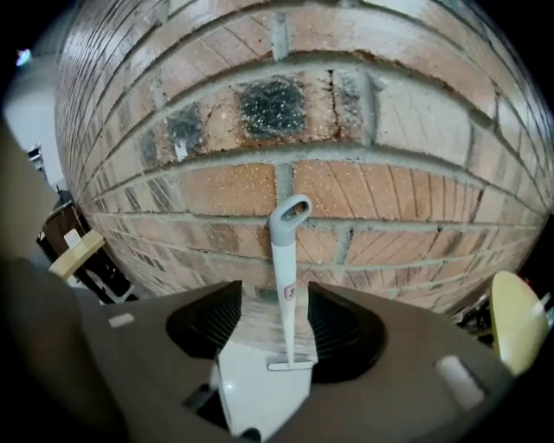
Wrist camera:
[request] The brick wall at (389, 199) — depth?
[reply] Approx. 90 millimetres.
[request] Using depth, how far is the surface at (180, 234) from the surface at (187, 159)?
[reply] Approx. 117 millimetres.
